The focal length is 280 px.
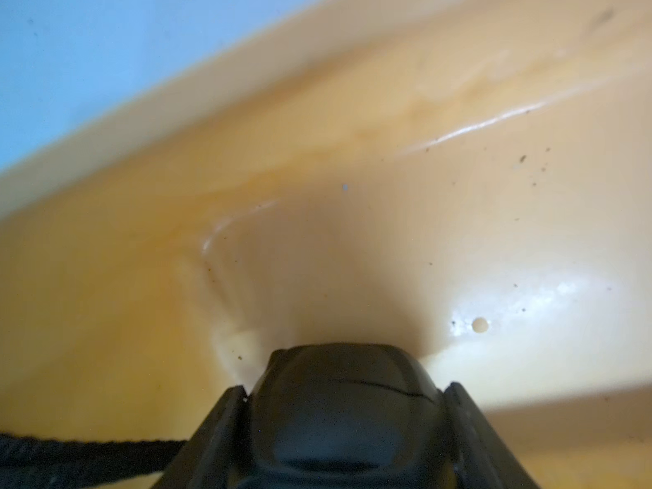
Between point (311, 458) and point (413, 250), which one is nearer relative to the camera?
point (311, 458)

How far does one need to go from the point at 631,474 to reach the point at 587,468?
14mm

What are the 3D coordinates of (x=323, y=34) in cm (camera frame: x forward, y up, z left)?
(8.6, 6.1, 0.0)

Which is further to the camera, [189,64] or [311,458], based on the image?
[189,64]

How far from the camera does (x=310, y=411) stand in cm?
7.5

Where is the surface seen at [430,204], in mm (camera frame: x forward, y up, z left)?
(90, 13, -35)

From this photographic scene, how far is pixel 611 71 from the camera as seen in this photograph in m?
0.070

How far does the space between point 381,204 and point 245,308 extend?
0.224 feet

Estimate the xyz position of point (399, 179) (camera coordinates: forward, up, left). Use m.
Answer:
(0.090, 0.020, -0.025)

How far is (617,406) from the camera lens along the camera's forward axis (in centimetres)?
9.6

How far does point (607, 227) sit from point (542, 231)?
1.9cm

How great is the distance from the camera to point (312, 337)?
0.378 ft

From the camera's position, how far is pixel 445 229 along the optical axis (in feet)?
0.301

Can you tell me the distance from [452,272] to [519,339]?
0.116ft

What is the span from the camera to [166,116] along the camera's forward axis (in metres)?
0.105

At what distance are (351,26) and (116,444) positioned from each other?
0.466 ft

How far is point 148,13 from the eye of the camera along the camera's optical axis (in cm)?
9.6

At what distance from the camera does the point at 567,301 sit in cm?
8.9

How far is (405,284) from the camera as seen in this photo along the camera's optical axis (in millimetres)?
100

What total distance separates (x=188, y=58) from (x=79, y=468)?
4.75 inches
